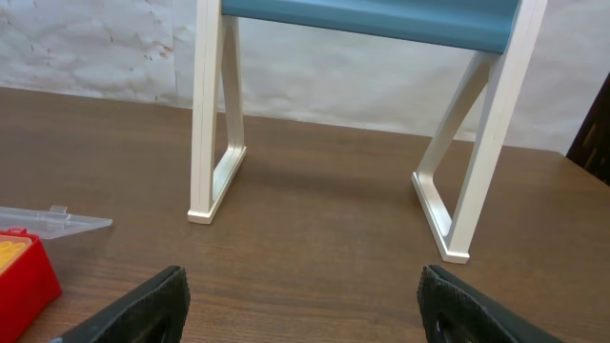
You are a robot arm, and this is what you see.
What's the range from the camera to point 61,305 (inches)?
9.8 in.
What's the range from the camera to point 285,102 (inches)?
24.0 in.
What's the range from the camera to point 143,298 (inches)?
2.9 in.
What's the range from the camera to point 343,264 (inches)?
12.6 in.
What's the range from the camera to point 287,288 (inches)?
11.3 in.
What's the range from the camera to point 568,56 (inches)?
22.1 in.
